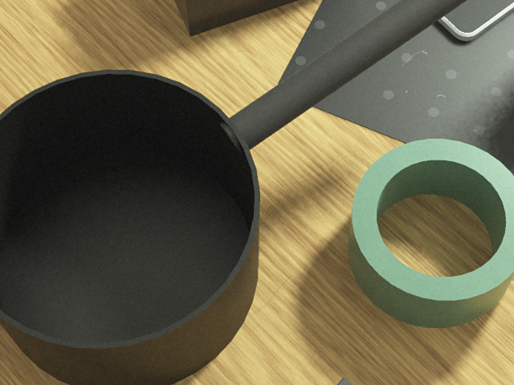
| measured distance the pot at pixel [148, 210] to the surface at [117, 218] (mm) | 20 |
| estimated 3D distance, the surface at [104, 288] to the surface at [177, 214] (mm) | 66 |
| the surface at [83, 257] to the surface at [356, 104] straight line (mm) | 207 |
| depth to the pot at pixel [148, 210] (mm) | 721 |
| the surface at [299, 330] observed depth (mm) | 688 |
